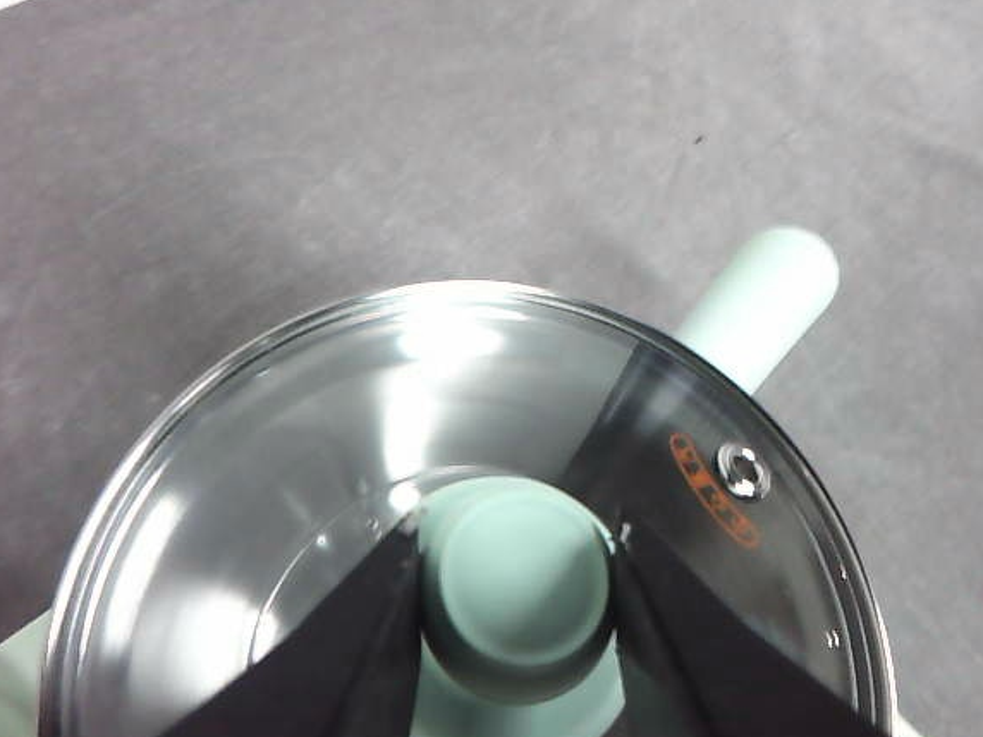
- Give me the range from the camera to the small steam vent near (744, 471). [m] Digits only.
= 0.174
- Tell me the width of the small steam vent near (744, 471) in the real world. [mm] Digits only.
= 14
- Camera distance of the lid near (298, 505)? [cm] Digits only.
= 17.4
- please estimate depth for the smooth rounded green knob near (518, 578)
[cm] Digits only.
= 10.5
